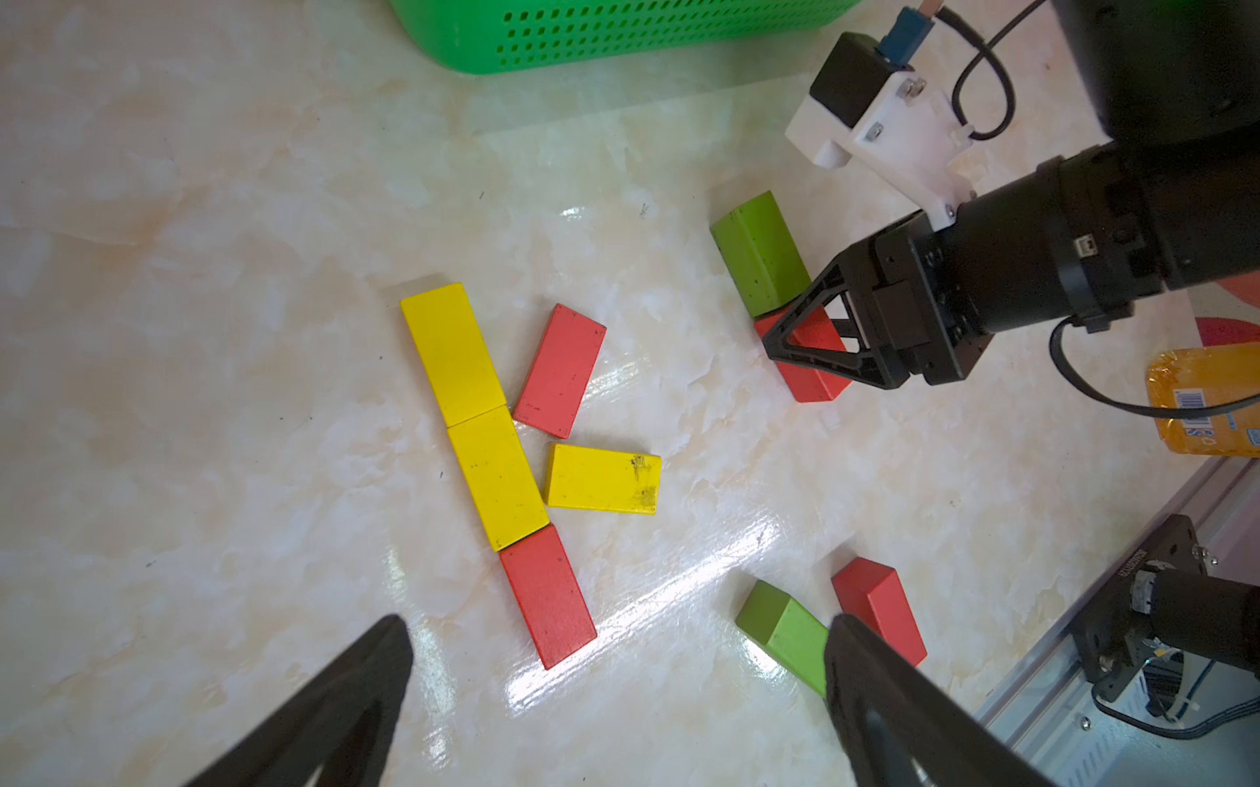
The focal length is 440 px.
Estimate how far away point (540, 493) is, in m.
0.231
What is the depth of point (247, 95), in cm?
20.2
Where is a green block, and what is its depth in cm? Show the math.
Location: (750, 233)
Opposite edges: (739, 207), (784, 305)
Size in the image = √((784 - 739)² + (305 - 207)²) = 108 px
Real size ≈ 5.9 cm
Distance from the camera = focal length · real size / size in the image = 440 · 5.9 / 108 = 24.0 cm
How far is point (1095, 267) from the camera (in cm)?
15.4
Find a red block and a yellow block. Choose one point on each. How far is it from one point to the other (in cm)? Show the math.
Red block: at (535, 561), depth ≈ 21.5 cm
Yellow block: at (443, 329), depth ≈ 21.0 cm
Offset in the image plane ≈ 11.4 cm
Depth offset = 21.5 - 21.0 = 0.5 cm
Straight-line distance = √(offset in the image plane² + depth offset²) = √(11.4² + 0.5²) = 11.4 cm
